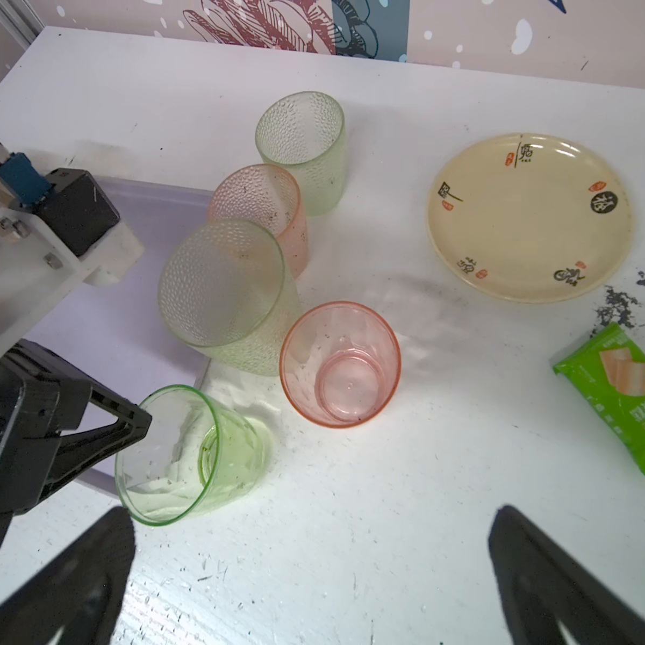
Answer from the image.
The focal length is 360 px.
1. For the fingers to point straight at the cream plate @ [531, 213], how much horizontal and vertical travel is needed? Use cm. Answer in JSON. Use signs: + is right and down.
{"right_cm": 19, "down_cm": -2}
2. remaining gripper advance to the green packet? Use cm. Answer in JSON.
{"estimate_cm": 12}
3. please estimate depth for the cream plate
Use cm. Answer in JSON.
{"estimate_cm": 31}
4. how far sideways is the green packet from the tool tip
Use cm. Answer in JSON. Positive means right.
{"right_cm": 21}
